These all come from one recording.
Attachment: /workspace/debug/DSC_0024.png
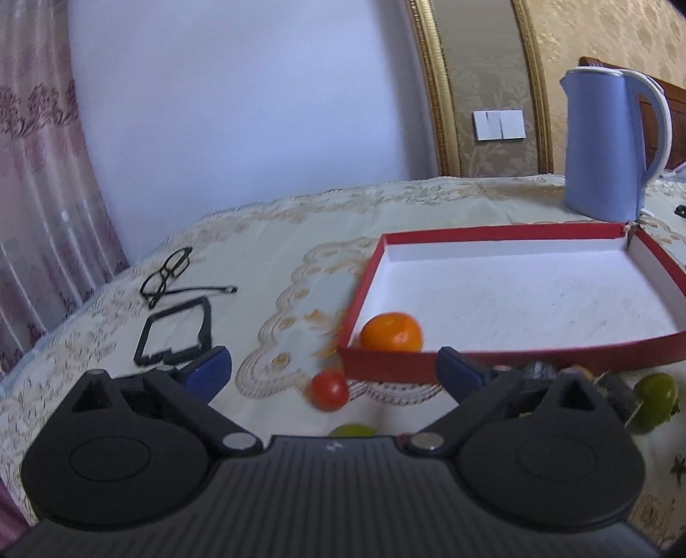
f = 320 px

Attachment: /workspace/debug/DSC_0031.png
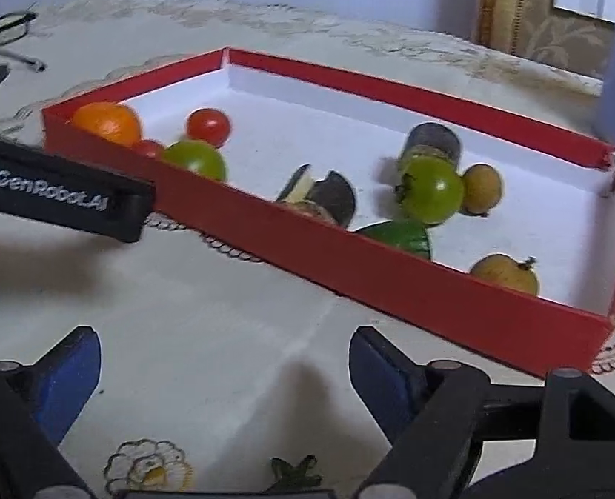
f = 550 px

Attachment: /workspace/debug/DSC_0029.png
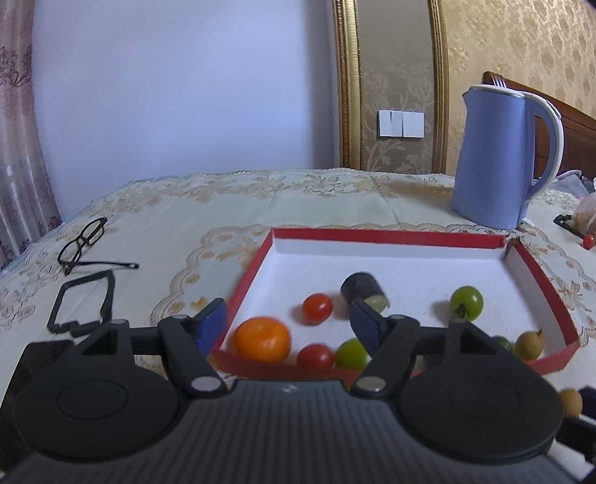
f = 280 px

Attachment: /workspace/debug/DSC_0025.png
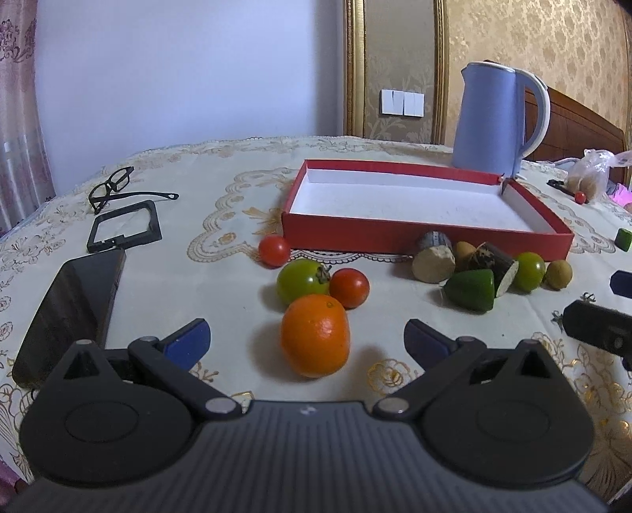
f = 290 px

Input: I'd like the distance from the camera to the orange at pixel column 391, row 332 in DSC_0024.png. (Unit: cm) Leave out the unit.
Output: 21.3
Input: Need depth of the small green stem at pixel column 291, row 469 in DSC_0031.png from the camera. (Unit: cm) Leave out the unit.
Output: 16.1
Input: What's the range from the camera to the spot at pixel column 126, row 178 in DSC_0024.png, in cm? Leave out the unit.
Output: 99.8
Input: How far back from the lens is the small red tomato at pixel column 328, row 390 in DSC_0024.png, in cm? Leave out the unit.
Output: 19.8
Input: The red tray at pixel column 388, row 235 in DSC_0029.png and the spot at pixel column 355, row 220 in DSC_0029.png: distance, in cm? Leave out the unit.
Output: 11.2
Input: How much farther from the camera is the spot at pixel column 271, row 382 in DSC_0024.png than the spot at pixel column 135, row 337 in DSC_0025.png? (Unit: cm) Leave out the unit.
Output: 6.5
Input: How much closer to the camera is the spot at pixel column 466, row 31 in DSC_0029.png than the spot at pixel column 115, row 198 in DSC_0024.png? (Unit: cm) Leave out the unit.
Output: 30.2
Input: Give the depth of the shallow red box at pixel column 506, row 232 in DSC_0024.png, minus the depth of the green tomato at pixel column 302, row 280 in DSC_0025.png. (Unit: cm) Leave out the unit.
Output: 13.2
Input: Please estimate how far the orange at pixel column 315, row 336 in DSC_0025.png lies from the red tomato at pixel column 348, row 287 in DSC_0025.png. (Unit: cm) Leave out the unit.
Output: 6.5
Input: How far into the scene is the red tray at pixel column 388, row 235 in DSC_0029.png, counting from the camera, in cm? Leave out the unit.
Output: 32.6
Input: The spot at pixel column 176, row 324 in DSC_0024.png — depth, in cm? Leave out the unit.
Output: 34.7
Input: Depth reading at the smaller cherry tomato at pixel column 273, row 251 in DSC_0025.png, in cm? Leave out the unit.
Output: 23.8
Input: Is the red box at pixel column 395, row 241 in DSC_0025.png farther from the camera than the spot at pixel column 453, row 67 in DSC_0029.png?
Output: nope
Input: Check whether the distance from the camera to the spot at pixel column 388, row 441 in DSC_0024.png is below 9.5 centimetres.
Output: yep
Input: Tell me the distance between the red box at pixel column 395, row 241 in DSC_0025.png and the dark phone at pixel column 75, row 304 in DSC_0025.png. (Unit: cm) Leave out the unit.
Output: 27.8
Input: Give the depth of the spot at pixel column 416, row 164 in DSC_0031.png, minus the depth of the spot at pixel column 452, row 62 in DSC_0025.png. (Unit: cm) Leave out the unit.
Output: -62.3
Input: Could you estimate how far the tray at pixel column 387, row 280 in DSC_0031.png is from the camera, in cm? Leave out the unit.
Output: 21.6
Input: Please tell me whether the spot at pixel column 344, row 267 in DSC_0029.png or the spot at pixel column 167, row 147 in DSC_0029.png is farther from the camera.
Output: spot at pixel column 167, row 147 in DSC_0029.png
